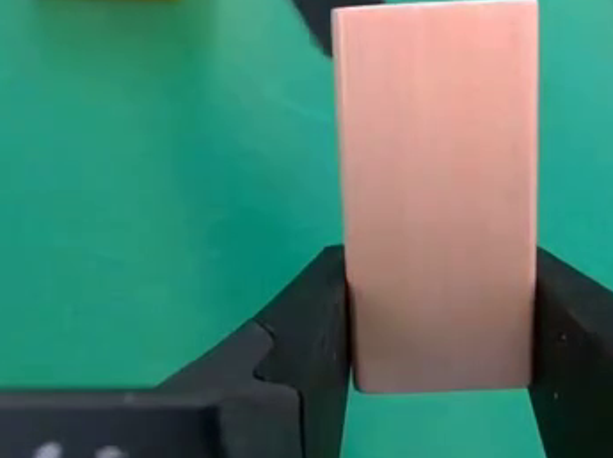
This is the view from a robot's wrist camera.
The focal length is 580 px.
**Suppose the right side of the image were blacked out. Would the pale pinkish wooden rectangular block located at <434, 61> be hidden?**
yes

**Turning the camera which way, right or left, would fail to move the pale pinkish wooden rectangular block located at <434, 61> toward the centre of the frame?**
left

